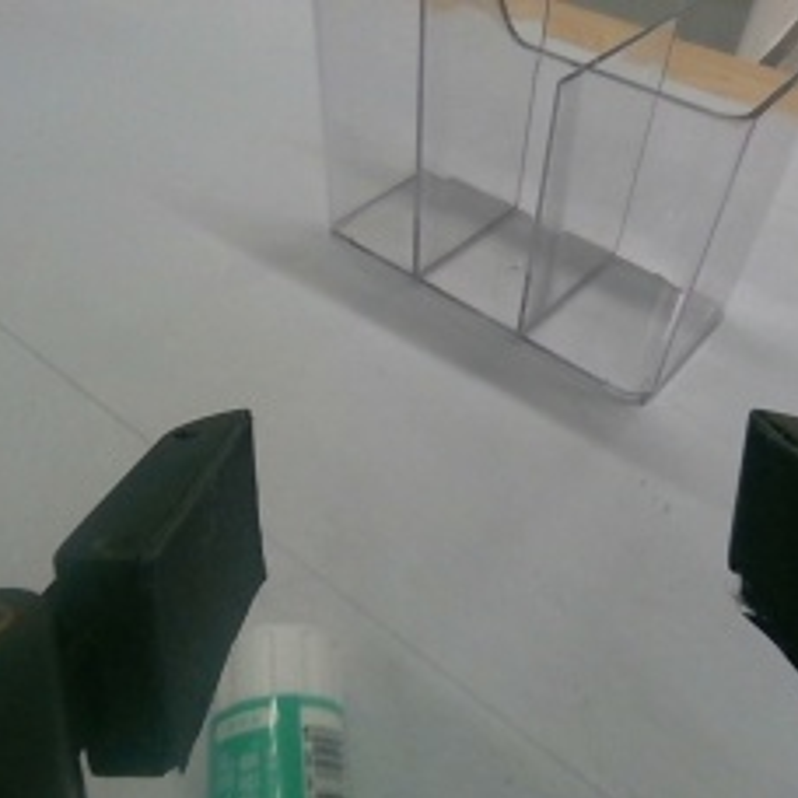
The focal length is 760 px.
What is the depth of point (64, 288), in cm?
24.5
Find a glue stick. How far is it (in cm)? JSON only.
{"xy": [278, 785], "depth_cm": 12.6}
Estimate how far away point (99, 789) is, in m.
0.15
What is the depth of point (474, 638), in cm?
17.1
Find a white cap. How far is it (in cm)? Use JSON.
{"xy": [285, 663], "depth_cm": 14.1}
